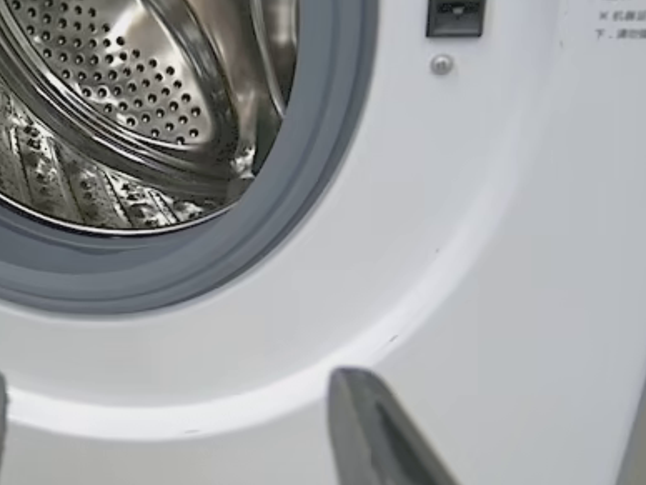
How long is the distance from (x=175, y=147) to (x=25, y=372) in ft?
1.16

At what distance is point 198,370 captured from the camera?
0.47 metres

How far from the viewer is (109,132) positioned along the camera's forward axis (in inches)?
30.35

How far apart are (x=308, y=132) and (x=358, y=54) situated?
4.1cm

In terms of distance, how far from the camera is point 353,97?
0.39 meters

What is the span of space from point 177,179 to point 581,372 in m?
0.47

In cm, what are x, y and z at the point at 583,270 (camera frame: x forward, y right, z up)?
(38.8, 11.0, -1.4)

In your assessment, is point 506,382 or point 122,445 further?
point 122,445

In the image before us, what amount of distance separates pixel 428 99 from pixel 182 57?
45.2 cm

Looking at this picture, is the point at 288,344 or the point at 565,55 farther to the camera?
the point at 288,344

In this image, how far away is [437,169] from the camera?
15.61 inches

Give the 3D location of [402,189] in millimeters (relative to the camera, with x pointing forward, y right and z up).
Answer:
(404, 34, 24)

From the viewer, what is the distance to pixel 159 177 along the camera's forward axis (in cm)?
77.6

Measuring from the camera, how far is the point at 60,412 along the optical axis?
503 millimetres

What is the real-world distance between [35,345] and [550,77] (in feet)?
1.06

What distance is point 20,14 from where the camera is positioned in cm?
73.8

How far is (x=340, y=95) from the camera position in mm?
386

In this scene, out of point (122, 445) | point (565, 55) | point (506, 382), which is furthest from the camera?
point (122, 445)

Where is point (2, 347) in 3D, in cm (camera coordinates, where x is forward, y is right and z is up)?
(49.5, -20.4, -6.5)

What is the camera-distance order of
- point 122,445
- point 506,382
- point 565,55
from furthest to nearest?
1. point 122,445
2. point 506,382
3. point 565,55

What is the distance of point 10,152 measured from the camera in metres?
0.65

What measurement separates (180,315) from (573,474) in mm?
223
